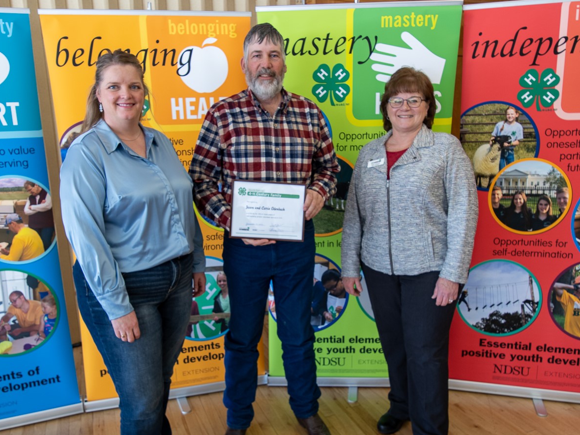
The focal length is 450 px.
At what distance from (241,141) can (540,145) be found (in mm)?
1657

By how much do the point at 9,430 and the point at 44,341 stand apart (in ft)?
1.72

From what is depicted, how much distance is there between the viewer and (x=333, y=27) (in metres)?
2.45

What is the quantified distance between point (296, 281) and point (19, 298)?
60.9 inches

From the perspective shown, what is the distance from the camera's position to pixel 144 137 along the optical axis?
5.44 ft

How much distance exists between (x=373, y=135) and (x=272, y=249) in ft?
3.22

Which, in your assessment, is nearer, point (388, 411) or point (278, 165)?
point (278, 165)

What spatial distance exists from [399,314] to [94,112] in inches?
61.1

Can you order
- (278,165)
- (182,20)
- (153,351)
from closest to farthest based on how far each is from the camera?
(153,351)
(278,165)
(182,20)

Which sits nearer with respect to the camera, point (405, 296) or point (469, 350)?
point (405, 296)

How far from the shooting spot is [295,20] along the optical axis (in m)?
2.43

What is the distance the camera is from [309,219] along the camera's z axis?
2.04 m

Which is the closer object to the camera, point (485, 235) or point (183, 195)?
point (183, 195)

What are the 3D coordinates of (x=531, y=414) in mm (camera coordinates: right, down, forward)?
(1350, 1103, 2568)

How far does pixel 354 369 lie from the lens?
279 centimetres

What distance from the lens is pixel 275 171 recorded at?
78.3 inches

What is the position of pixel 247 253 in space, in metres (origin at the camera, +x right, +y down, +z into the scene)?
(-0.19, 0.16, 2.00)

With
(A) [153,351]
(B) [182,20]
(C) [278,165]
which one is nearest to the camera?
(A) [153,351]

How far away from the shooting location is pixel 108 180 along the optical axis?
1.45 metres

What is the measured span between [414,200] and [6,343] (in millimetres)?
2254

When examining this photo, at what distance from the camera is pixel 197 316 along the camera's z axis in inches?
106

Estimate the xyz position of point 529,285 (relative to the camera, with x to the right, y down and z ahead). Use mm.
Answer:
(1363, 387, 2618)

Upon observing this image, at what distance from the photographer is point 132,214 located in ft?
4.89
